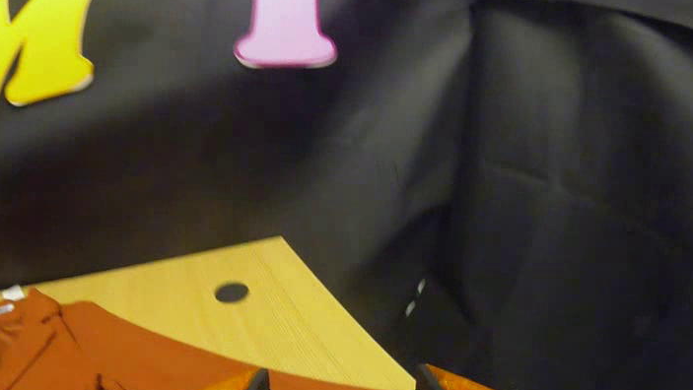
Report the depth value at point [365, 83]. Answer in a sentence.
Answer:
The camera is separated from point [365, 83] by 561 mm.
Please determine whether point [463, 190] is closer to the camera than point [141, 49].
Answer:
no
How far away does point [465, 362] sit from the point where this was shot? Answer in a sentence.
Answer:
The camera sees point [465, 362] at a depth of 584 mm.
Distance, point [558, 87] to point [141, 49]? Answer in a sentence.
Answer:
Point [558, 87] and point [141, 49] sit about 667 mm from each other.
